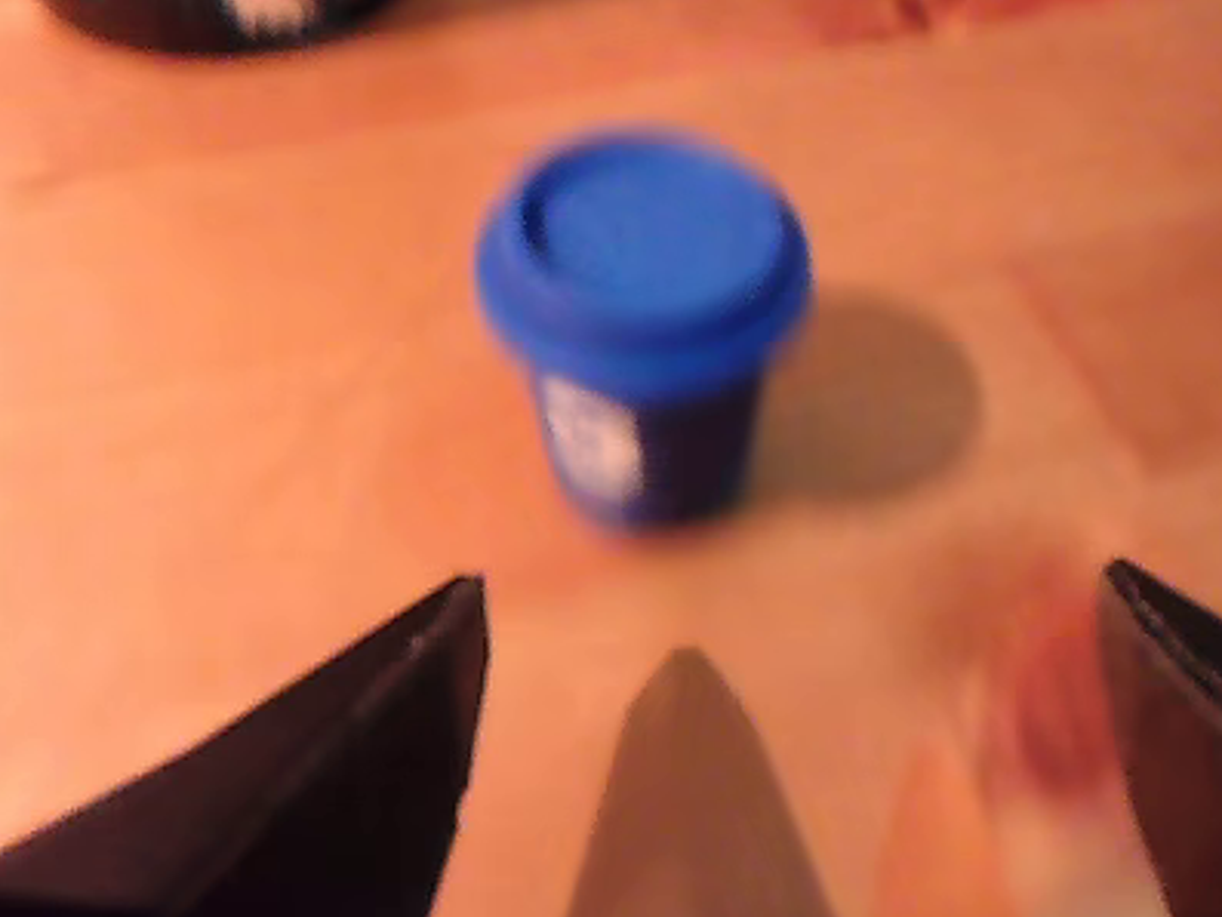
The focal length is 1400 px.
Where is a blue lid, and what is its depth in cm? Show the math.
Pixel: (641, 269)
Edge pixels: (498, 212), (797, 317)
Size in the image = √((797 − 498)² + (317 − 212)²) = 317 px
Actual size ≈ 3.3 cm
Depth = focal length × actual size / size in the image = 1400 × 3.3 / 317 = 14.6 cm
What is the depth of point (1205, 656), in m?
0.11
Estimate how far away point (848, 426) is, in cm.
18.4
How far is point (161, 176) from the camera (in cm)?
21.1
